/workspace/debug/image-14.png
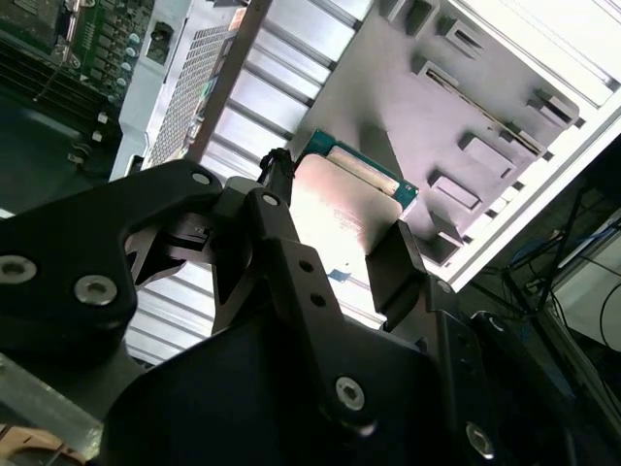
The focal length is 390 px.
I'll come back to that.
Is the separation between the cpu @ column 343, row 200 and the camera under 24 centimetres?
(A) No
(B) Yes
B
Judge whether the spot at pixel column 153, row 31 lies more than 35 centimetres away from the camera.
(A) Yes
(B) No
B
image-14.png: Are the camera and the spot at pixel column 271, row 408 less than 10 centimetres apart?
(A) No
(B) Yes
B
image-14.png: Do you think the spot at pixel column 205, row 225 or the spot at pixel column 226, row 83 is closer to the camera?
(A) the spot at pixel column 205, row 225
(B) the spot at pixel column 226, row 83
A
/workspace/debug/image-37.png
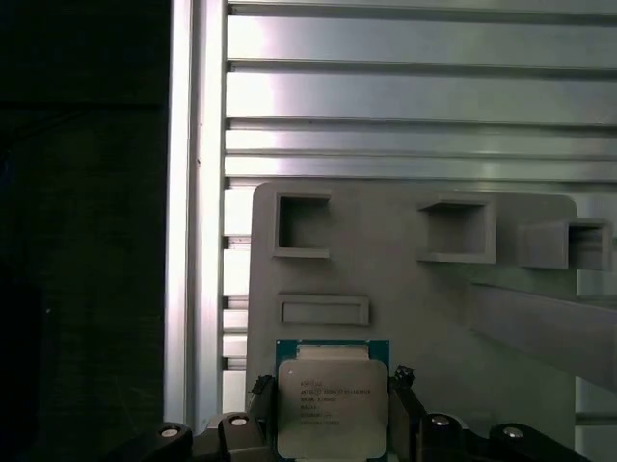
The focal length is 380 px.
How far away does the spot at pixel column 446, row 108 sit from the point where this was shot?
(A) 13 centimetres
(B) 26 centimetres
B
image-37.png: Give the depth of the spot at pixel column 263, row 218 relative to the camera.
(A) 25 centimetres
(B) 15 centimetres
A
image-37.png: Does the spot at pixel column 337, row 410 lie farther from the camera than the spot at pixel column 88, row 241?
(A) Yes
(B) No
B
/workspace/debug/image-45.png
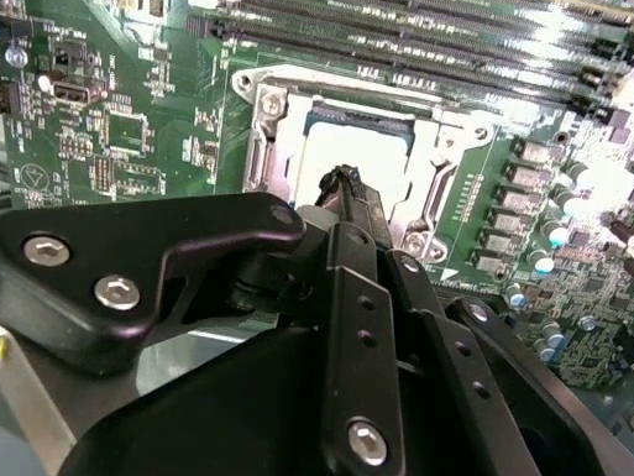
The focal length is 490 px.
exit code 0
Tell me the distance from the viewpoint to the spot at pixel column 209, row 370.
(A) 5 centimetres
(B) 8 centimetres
B
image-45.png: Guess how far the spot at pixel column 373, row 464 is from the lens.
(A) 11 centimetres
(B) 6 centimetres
B
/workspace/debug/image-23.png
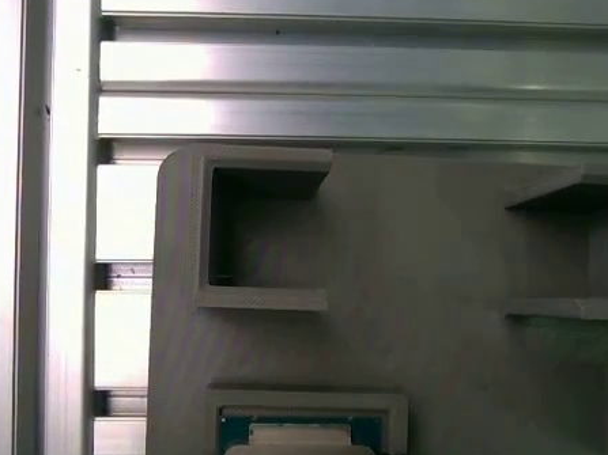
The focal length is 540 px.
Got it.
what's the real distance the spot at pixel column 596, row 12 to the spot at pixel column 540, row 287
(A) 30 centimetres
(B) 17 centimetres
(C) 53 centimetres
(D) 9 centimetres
D
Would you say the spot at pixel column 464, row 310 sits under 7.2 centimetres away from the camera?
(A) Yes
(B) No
B
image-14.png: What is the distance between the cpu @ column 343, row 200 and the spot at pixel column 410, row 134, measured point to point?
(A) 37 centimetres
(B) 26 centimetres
B
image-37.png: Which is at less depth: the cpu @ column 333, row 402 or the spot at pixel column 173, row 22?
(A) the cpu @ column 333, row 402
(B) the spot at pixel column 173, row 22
A
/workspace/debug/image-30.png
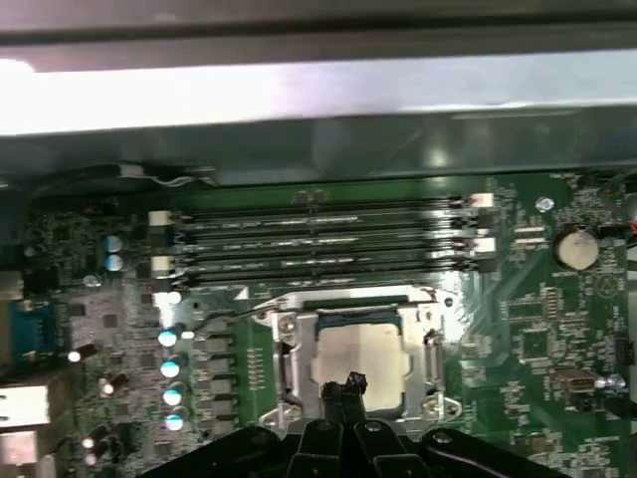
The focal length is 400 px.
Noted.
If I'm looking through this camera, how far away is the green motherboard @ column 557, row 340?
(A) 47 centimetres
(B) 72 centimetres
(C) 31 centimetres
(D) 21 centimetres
D
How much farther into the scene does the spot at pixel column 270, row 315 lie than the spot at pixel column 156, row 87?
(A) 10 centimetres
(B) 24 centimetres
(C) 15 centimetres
C
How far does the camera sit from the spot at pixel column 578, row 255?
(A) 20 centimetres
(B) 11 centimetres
A
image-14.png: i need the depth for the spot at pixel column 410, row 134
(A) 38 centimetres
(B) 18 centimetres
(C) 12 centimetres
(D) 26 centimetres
A
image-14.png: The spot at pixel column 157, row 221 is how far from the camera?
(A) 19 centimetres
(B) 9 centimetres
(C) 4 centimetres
B
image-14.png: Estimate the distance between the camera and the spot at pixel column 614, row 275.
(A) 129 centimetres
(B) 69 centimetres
A
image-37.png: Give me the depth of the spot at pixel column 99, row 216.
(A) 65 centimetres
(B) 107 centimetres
B
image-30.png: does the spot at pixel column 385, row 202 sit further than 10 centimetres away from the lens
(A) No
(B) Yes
B
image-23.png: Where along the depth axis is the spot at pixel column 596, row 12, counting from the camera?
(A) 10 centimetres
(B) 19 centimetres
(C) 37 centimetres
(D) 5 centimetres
B
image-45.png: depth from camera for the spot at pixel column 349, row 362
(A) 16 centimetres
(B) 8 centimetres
B
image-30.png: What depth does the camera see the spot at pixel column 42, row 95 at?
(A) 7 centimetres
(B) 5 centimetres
B
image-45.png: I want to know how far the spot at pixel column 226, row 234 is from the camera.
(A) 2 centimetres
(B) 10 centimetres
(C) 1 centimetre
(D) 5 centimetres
B
